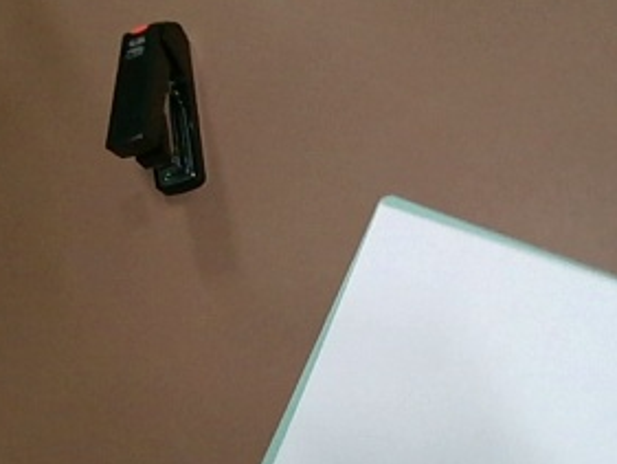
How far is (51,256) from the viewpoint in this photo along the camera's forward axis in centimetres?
67.9

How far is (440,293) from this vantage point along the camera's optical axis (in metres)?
0.57

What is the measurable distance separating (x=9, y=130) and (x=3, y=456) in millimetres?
274

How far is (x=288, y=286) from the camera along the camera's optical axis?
0.60 metres

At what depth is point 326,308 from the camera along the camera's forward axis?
592 mm

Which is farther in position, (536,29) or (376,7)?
(376,7)

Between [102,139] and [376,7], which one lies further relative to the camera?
[102,139]

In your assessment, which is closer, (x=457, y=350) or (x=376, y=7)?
(x=457, y=350)

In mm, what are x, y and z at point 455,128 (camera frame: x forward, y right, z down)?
(595, 101, -71)

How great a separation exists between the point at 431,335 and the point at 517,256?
76 mm

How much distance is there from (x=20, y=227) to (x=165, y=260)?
0.469 ft

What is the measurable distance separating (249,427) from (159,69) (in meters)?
0.27

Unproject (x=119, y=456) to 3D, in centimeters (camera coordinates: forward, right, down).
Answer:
(61.5, -13.8, 16.4)

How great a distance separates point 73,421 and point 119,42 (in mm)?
312

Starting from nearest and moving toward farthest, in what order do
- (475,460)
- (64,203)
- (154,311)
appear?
(475,460)
(154,311)
(64,203)

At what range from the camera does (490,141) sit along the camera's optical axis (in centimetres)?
58.4

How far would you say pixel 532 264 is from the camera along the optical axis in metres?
0.55

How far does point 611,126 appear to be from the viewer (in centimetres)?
56.0

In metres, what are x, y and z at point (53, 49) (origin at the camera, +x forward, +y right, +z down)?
(0.734, -0.223, -0.159)

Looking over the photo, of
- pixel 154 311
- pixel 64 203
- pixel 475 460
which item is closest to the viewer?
pixel 475 460

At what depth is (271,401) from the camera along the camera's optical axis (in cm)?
58.7

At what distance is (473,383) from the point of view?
0.55 meters

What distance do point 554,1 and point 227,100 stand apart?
249mm
